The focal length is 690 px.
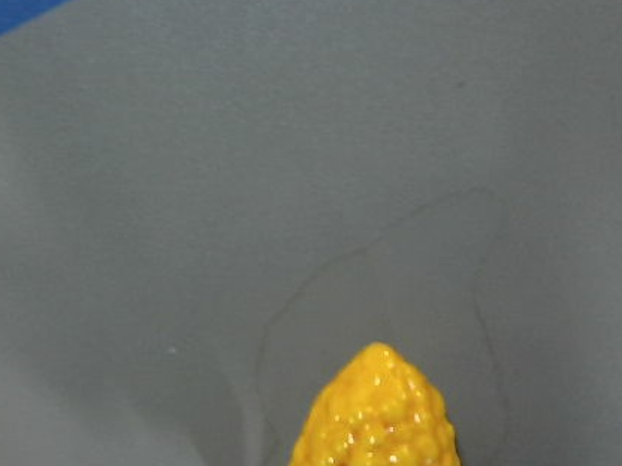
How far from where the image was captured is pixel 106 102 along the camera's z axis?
0.573ft

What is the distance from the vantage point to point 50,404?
0.19 meters

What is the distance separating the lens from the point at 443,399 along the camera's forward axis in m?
0.18

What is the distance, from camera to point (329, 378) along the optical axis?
0.18m

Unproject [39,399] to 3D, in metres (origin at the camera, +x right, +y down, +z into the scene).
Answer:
(-0.073, 0.045, 0.187)

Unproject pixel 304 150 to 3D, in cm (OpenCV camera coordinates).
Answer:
(-0.2, -2.1, 17.3)

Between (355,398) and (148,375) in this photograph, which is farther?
(148,375)

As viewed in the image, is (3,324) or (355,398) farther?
(3,324)

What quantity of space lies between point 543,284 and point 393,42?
0.07 m

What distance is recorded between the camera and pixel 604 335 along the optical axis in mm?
174

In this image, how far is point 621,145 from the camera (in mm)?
167

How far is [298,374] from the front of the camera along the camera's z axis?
181 mm

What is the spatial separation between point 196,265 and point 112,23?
0.215 ft

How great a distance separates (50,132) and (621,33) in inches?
5.68

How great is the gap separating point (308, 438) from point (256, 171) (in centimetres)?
6.5

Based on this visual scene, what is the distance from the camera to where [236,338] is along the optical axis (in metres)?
0.18

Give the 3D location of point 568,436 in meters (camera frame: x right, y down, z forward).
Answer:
(0.065, 0.051, 0.178)

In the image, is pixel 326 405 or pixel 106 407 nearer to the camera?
pixel 326 405

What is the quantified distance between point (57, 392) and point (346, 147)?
0.10m

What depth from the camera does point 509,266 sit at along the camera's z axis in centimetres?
17.3

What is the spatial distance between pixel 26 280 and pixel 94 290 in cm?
1.9
